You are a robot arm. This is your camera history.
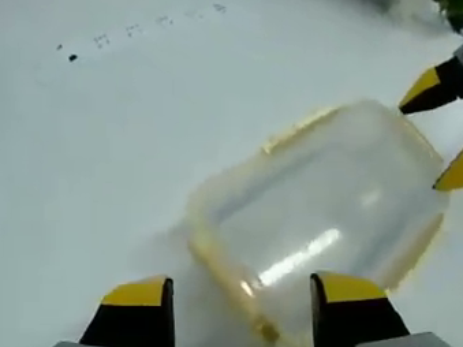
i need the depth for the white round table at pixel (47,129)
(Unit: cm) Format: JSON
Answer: {"answer_cm": 23.0}
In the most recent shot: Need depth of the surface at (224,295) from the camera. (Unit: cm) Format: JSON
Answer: {"answer_cm": 19.1}
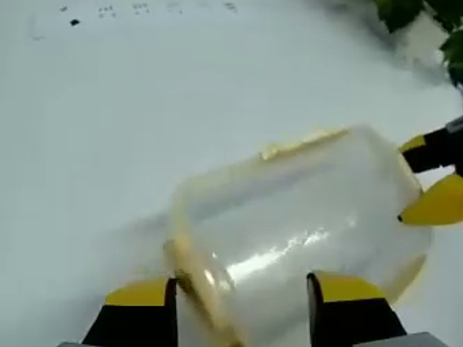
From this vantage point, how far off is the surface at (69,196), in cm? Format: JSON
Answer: {"answer_cm": 17.8}
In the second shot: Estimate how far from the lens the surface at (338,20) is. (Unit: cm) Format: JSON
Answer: {"answer_cm": 45.1}
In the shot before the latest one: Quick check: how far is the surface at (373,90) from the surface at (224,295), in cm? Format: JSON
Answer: {"answer_cm": 28.4}
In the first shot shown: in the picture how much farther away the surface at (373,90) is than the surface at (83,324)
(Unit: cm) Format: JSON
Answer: {"answer_cm": 15.0}
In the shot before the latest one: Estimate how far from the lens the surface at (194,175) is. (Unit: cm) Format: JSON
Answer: {"answer_cm": 23.1}
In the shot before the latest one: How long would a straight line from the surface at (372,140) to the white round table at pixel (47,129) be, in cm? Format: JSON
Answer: {"answer_cm": 32.2}
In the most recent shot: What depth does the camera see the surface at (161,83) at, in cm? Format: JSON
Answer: {"answer_cm": 24.9}
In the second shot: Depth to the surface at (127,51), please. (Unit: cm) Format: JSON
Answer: {"answer_cm": 25.3}
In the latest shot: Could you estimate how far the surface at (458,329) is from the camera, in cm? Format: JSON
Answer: {"answer_cm": 22.6}
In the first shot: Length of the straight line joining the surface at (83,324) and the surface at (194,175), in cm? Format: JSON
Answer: {"answer_cm": 14.5}
